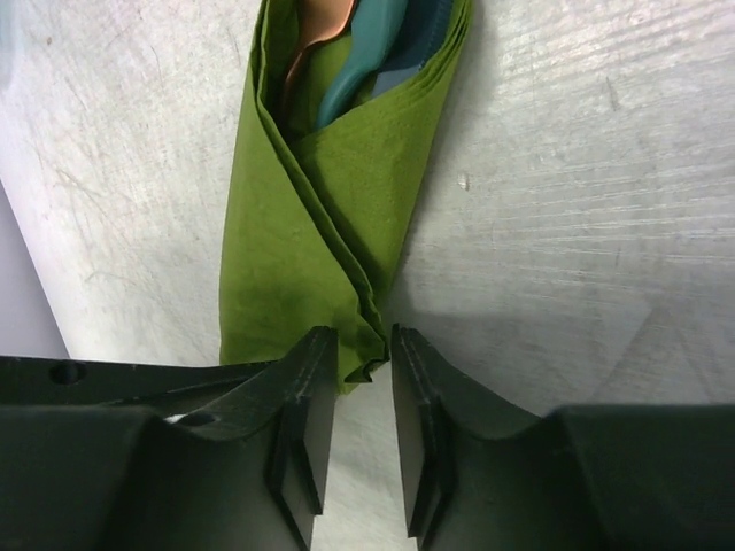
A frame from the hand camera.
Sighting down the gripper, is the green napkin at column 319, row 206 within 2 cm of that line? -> no
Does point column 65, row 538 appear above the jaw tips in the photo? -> no
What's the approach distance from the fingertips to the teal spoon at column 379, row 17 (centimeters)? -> 3.5 cm
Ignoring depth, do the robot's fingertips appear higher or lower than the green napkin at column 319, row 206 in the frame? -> lower
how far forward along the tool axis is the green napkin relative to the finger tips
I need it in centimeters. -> 1.8 cm
